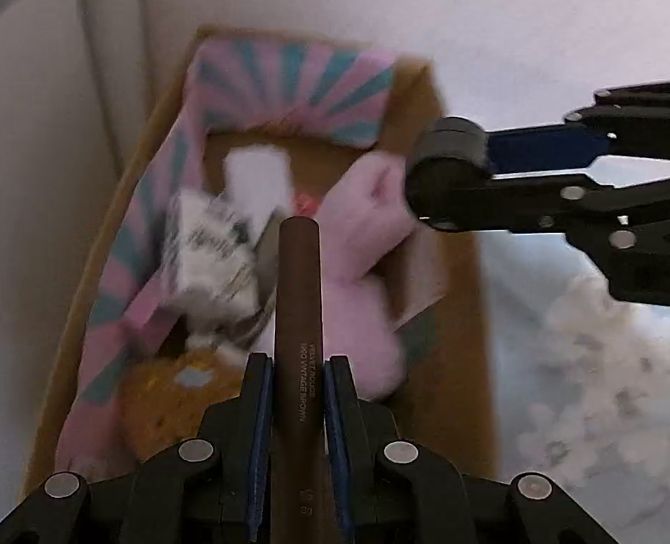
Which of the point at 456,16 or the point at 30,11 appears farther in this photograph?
the point at 456,16

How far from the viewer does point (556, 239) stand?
0.36m

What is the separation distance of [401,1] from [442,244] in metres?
0.20

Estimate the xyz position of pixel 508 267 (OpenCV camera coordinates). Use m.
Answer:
(0.140, -0.004, 0.334)

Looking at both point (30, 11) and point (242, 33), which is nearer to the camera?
point (30, 11)

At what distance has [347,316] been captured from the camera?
0.23m

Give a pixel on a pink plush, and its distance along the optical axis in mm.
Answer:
(363, 250), 244 mm

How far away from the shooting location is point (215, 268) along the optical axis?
22.3cm

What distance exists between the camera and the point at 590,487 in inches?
9.76

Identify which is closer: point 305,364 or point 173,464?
point 173,464

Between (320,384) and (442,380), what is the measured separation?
0.313 feet

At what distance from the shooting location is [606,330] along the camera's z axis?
0.32m

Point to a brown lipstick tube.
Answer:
[297, 364]

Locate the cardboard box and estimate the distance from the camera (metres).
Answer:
(456,335), 0.195 metres

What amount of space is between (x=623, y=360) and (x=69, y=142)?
47.9cm

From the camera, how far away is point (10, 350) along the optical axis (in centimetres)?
23.5

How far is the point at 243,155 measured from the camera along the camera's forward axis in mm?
272

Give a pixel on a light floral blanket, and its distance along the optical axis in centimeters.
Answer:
(619, 364), 30.8 centimeters

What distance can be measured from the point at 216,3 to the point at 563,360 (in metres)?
0.37

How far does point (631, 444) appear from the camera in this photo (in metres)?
0.27

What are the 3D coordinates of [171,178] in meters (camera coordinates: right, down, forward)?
(-0.094, -0.055, 0.237)
